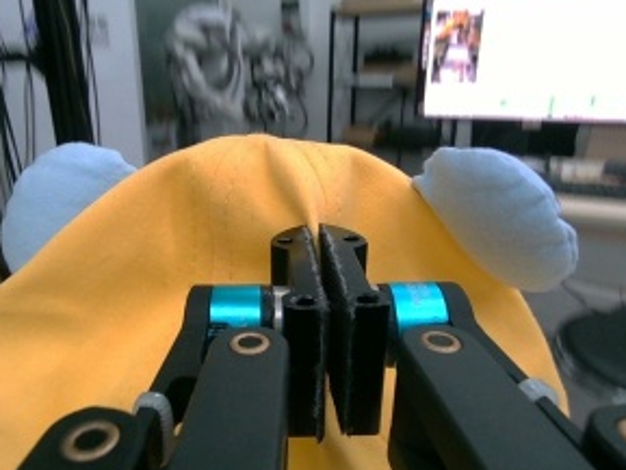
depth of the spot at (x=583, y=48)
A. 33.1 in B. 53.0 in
B
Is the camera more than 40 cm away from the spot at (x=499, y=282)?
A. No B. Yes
A
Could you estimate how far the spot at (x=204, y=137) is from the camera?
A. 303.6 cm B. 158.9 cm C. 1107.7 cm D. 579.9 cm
A
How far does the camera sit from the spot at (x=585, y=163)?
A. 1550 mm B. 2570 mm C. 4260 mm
A
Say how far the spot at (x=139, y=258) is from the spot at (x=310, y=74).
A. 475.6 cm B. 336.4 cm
B
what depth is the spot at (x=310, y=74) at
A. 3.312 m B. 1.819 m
A
